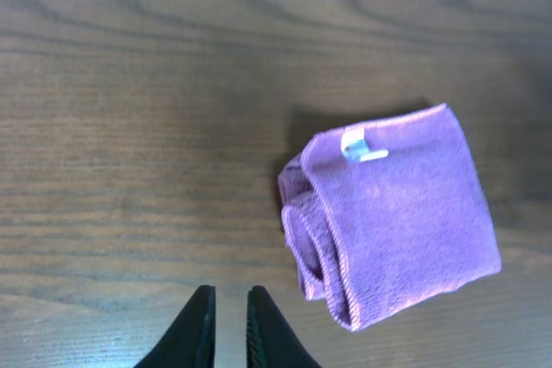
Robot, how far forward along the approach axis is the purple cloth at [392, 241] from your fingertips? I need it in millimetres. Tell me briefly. It's 105 mm.
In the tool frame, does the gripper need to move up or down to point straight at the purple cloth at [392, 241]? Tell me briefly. The gripper should go down.
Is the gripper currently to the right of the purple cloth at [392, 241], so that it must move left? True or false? false
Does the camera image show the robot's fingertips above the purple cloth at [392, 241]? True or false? False.
